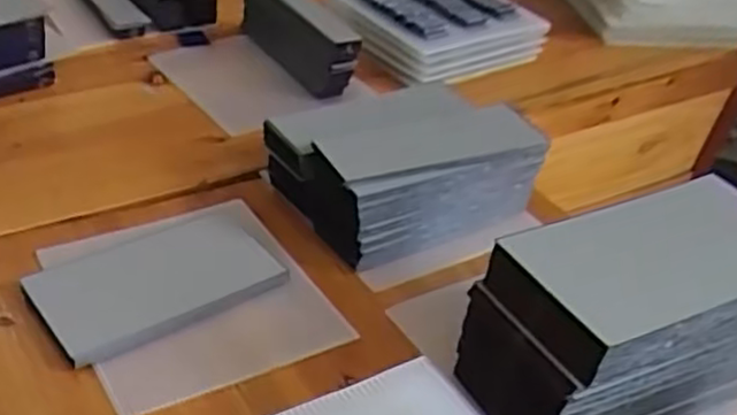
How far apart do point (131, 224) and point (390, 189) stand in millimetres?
190

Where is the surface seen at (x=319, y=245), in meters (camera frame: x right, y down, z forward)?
(-0.036, 0.027, 0.564)

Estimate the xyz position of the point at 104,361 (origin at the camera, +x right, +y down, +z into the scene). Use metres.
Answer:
(-0.153, 0.089, 0.435)

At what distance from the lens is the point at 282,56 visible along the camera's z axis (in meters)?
0.76

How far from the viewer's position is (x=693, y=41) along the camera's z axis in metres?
0.91

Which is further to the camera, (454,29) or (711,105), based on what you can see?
(711,105)

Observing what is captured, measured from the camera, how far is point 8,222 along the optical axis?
20.87 inches

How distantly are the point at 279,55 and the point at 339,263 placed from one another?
28.8 centimetres

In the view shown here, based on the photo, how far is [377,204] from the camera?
525mm

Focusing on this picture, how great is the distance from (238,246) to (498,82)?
0.38 meters

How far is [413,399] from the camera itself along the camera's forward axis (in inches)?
13.27

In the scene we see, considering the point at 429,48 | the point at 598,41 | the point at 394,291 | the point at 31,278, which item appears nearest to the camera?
the point at 31,278

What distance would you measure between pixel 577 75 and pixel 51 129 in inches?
20.66

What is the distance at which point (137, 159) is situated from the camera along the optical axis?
0.61 meters

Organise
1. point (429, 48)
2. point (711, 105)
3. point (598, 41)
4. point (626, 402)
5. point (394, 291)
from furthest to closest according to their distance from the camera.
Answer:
point (711, 105)
point (598, 41)
point (429, 48)
point (394, 291)
point (626, 402)

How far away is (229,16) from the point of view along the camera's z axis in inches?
33.27

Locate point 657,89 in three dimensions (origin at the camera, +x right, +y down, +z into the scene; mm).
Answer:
(291, -118, 906)

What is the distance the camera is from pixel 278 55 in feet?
2.50

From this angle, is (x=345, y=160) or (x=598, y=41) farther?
(x=598, y=41)

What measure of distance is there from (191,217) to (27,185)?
13.4 centimetres

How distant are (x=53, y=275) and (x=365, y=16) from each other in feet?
1.40

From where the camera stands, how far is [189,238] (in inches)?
21.16

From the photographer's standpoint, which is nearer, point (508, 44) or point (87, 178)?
point (87, 178)
